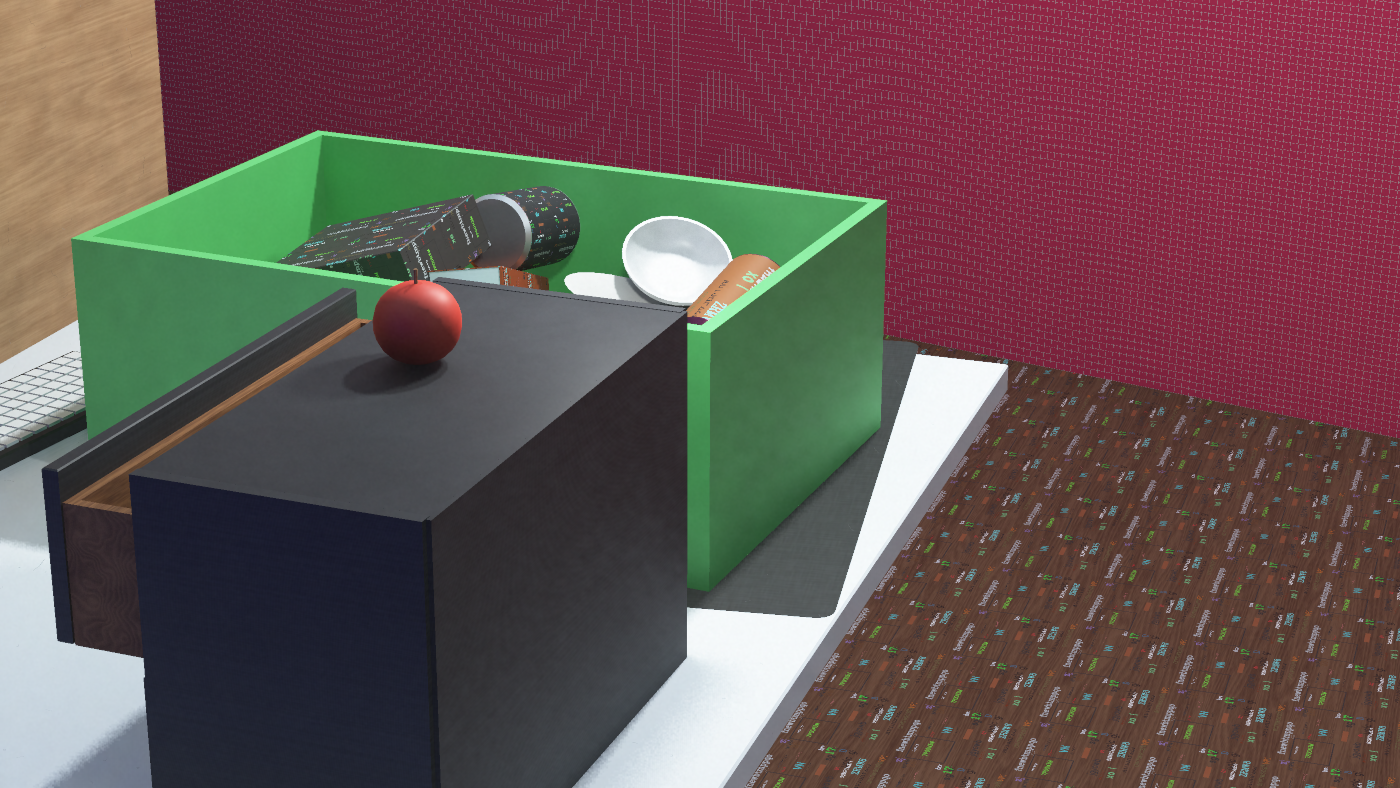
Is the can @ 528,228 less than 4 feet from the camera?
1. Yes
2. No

2.

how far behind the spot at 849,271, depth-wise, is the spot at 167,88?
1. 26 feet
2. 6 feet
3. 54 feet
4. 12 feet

4.

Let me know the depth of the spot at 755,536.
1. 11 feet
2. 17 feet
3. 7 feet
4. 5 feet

3.

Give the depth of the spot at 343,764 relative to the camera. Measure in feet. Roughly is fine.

5 feet

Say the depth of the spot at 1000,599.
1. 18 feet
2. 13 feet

2.

